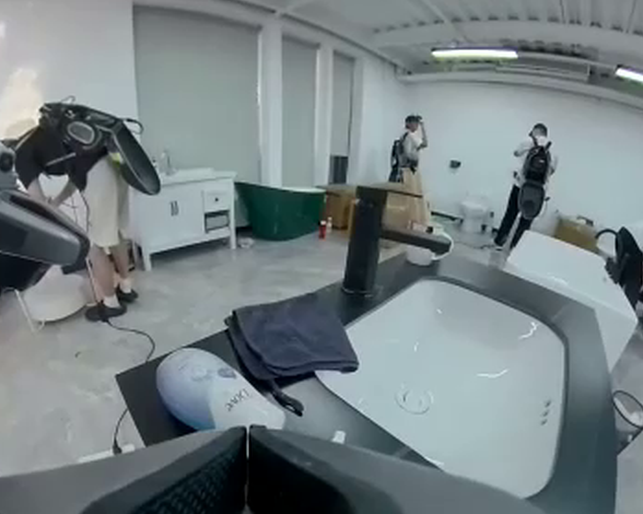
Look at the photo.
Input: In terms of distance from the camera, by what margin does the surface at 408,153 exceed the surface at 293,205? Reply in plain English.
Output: Looks like 1.01 metres.
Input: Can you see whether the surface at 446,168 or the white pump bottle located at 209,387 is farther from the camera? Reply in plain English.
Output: The surface at 446,168 is deeper.
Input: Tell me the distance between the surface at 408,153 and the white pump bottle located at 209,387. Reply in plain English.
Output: Just about 4.64 metres.
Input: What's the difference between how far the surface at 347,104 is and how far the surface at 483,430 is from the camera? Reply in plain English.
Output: Depth difference is 4.23 metres.
